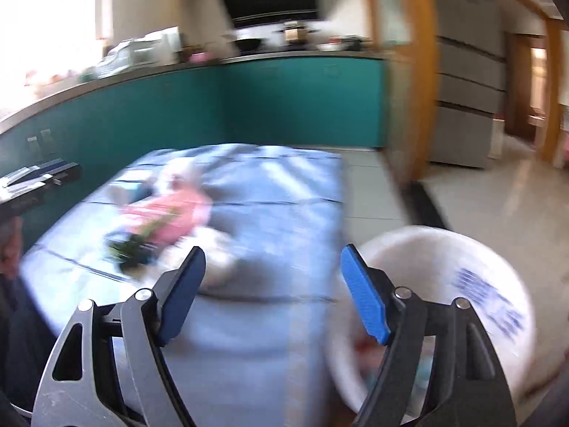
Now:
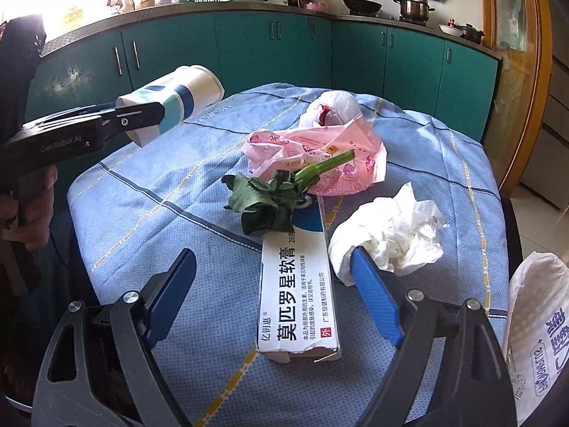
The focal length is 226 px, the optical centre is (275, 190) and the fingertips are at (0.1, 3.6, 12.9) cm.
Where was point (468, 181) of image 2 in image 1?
[299, 196]
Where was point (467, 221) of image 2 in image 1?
[286, 232]
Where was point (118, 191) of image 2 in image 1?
[54, 263]
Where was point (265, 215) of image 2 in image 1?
[130, 262]
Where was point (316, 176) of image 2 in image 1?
[151, 233]
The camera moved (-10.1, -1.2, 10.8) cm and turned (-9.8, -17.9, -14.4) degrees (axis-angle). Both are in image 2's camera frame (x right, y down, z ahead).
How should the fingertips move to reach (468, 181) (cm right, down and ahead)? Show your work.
Match in image 1: (299, 196)
Lens distortion: too large to triangulate
Depth by eye ≈ 21.0 cm
Right of the camera ≈ 24.7 cm
Down from the camera ≈ -1.2 cm
From the fingertips = (right, down, depth) - fingertips = (24.7, -1.2, 21.0) - (0.1, 3.6, 12.9) = (24.6, -4.8, 8.1) cm
Between the fingers? no
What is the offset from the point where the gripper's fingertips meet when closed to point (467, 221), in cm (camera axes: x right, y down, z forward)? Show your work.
Match in image 1: (286, 232)
Lens distortion: too large to triangulate
Depth by eye ≈ 16.5 cm
Right of the camera ≈ 19.5 cm
Down from the camera ≈ 3.2 cm
From the fingertips = (right, down, depth) - fingertips = (19.5, 3.2, 16.5) - (0.1, 3.6, 12.9) = (19.4, -0.4, 3.6) cm
Between the fingers? no
